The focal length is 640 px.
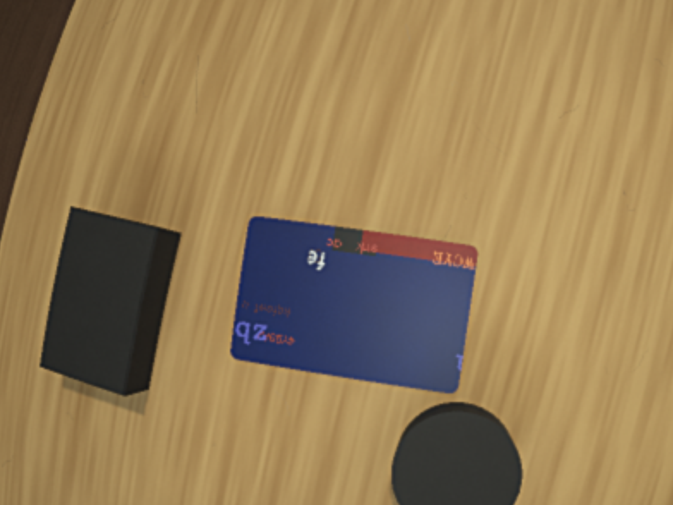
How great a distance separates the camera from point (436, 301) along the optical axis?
8.89 inches

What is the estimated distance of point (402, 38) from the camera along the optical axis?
0.778ft

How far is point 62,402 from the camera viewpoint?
0.250 meters

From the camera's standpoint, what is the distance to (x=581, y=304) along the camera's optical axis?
218 mm

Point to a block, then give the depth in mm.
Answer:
(109,301), 225 mm

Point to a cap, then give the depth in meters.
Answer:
(455, 469), 0.200 meters

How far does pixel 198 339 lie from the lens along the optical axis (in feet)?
0.790

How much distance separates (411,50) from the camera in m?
0.236

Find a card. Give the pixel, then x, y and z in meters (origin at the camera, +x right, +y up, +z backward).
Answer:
(354, 303), at (0.006, -0.018, -0.231)
